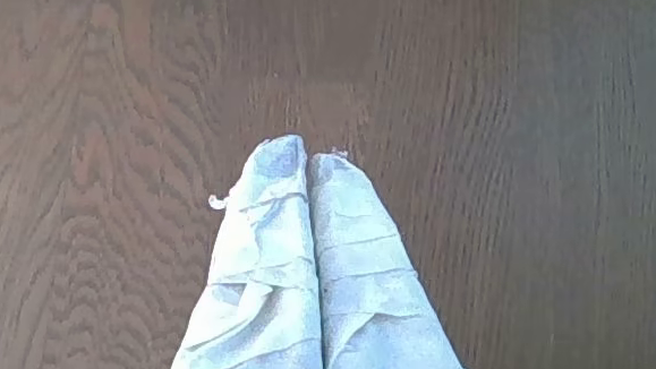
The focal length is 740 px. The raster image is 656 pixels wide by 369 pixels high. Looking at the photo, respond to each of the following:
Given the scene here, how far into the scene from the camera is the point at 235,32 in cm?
67.9

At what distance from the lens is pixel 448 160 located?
2.211ft

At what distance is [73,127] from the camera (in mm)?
647

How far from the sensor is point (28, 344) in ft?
2.00

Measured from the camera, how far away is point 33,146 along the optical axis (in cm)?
64.0

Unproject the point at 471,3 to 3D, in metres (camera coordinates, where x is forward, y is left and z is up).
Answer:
(0.705, -0.128, 0.165)

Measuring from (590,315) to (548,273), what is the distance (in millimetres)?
48

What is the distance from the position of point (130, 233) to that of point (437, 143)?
283mm

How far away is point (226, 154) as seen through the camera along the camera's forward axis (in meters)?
0.66

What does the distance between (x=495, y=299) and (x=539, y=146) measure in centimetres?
14.2

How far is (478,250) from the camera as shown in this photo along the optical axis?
66.1 centimetres

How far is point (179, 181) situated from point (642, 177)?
40.5cm

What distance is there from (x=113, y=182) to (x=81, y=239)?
0.06 m

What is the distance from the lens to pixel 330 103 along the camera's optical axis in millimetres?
674

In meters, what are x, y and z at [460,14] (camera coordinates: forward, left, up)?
(0.702, -0.117, 0.156)

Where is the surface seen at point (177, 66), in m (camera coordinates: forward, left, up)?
(0.667, 0.139, 0.108)

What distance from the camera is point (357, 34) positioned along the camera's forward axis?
2.261 ft

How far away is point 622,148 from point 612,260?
10.0 centimetres
